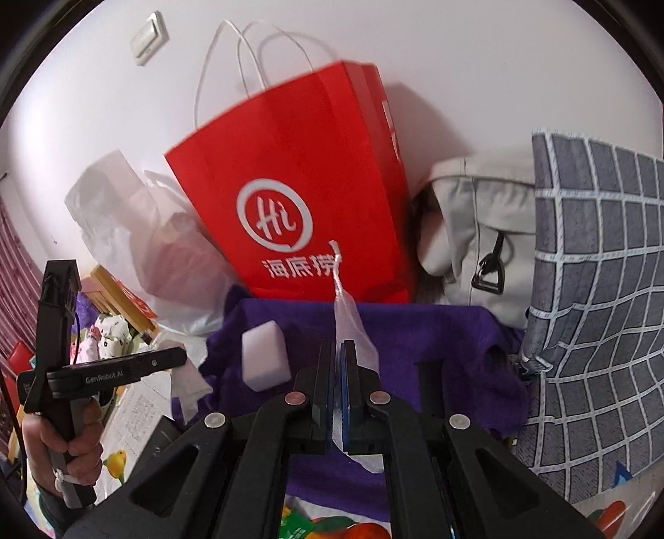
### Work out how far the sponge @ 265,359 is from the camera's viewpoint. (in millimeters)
273

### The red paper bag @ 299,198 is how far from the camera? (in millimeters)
221

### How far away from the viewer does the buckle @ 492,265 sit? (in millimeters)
209

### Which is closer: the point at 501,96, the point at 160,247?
point at 501,96

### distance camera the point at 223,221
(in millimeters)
269

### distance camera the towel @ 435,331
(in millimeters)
256

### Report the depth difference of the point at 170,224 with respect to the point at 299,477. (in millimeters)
140

